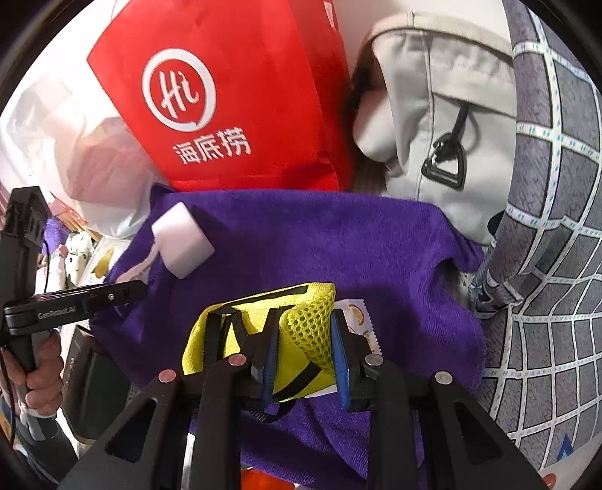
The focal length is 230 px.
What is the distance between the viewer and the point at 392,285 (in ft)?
0.512

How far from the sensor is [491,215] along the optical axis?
0.132 m

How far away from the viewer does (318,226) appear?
0.201 metres

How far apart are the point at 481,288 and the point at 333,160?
148 millimetres

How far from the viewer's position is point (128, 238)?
0.302 m

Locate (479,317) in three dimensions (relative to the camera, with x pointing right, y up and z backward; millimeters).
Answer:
(124, -43, -126)

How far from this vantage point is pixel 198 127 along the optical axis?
167 mm

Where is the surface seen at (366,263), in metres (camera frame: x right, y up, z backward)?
(0.046, -0.005, -0.173)

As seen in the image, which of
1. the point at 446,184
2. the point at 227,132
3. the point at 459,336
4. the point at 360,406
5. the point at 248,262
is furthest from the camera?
the point at 248,262

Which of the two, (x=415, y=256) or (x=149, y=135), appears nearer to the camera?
(x=415, y=256)

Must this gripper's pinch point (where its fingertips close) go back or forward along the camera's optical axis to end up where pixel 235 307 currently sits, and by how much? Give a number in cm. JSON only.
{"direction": "forward", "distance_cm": 2.2}

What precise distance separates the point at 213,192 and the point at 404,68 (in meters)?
0.218

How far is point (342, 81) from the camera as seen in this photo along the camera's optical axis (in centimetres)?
15.9

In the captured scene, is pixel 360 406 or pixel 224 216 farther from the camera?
pixel 224 216

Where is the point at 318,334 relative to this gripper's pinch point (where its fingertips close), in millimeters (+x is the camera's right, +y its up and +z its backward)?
(5, 1, 26)

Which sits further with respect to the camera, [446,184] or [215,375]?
[446,184]

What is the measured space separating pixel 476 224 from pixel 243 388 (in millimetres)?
184

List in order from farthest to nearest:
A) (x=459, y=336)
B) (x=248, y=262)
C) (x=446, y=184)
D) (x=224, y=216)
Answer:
(x=224, y=216)
(x=248, y=262)
(x=446, y=184)
(x=459, y=336)

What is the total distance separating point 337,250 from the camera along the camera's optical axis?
0.189m

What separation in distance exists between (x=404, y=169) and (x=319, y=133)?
0.242 feet

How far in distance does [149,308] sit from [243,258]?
125 mm

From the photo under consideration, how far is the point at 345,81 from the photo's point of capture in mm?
166

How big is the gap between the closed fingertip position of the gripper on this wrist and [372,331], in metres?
0.052

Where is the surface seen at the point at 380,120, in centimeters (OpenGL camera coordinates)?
(5.9, 10.7, -15.4)

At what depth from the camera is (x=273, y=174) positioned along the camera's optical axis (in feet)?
0.649

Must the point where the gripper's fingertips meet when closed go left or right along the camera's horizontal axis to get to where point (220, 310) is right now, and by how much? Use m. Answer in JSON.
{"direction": "left", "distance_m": 0.060}

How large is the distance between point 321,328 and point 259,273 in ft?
0.363
